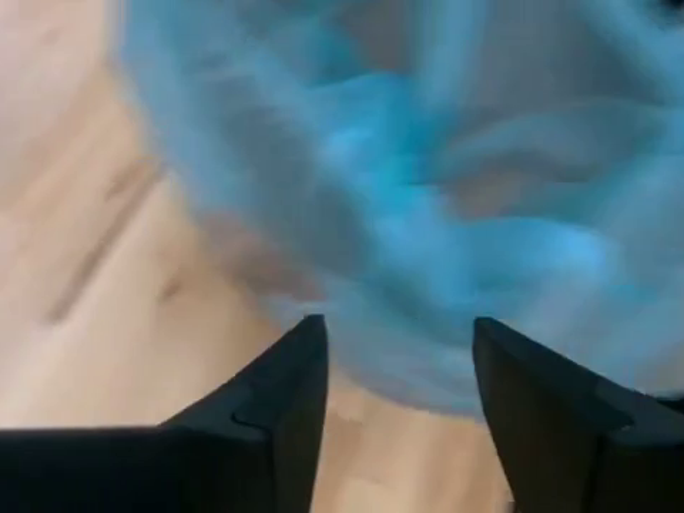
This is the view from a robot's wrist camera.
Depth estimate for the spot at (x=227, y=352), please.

Approximately 343 mm.

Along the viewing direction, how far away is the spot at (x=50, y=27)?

I'd estimate 382 mm.

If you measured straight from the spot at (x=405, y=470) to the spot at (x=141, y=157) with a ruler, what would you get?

approx 321 mm

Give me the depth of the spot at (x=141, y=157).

Depth: 370 mm.

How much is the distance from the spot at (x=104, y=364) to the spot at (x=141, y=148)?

approx 167 mm

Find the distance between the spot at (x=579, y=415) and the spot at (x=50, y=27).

Roughly 466 mm in a straight line.

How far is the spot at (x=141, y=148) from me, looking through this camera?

373 mm from the camera.

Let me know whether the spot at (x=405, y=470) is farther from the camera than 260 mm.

Yes.

